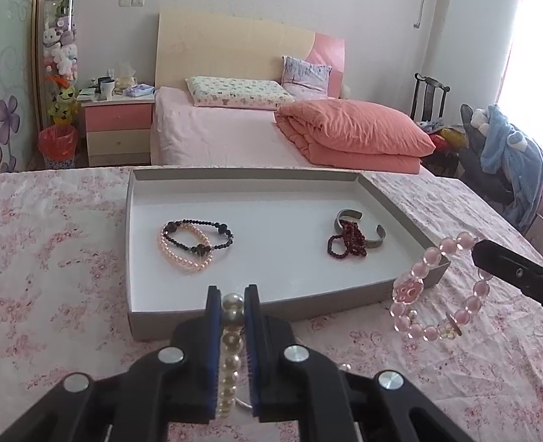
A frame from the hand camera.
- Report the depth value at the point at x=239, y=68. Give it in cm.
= 202.7
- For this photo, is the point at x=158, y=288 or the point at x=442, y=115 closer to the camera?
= point at x=158, y=288
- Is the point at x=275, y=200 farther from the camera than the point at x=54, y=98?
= No.
